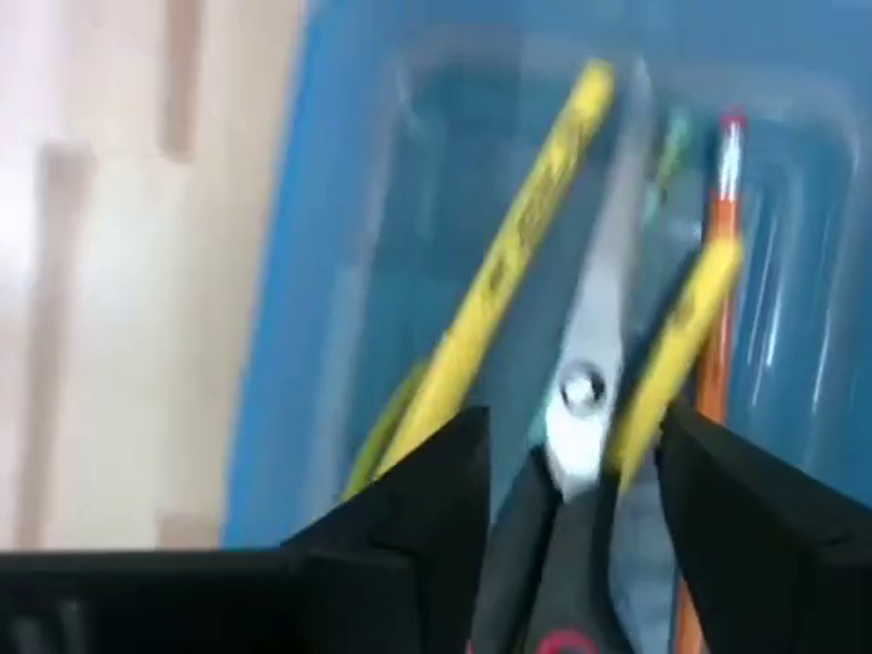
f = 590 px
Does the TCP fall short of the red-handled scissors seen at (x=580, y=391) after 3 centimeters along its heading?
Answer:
No.
